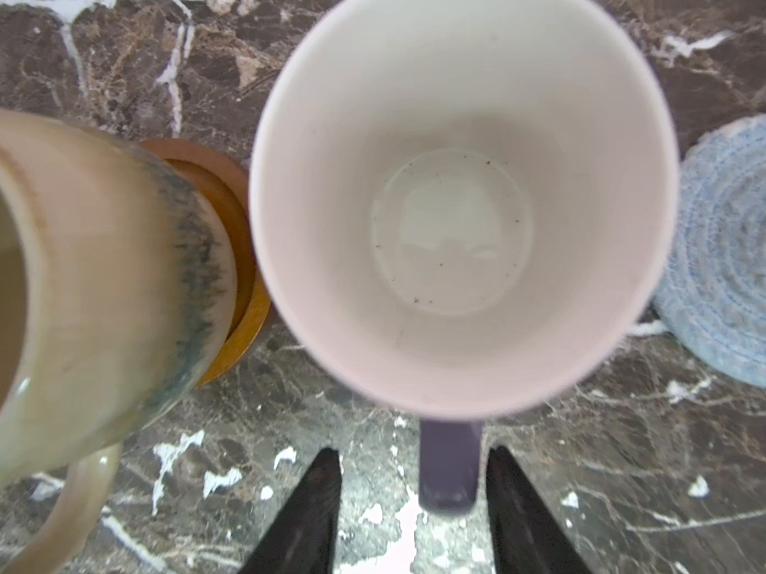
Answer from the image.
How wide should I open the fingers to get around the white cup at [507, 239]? approx. 8.5 centimeters
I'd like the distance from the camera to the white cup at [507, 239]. approx. 15.6 centimeters
